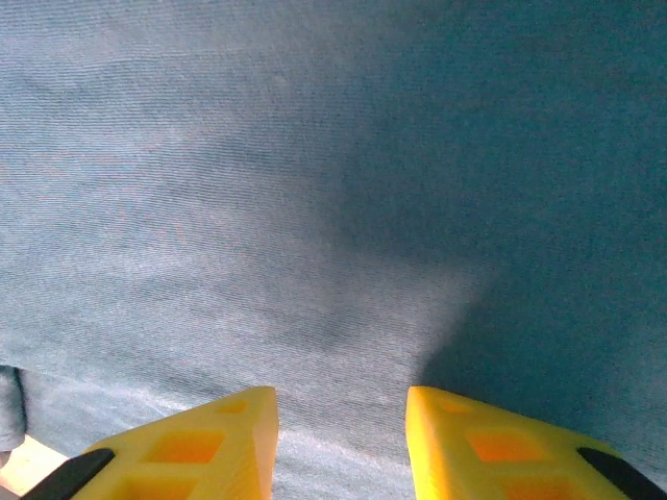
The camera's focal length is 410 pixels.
> Give the straight-line distance between the fabric seen at (341, 203) and the tool tip. Measure in centimetres.
About 4.6 cm.
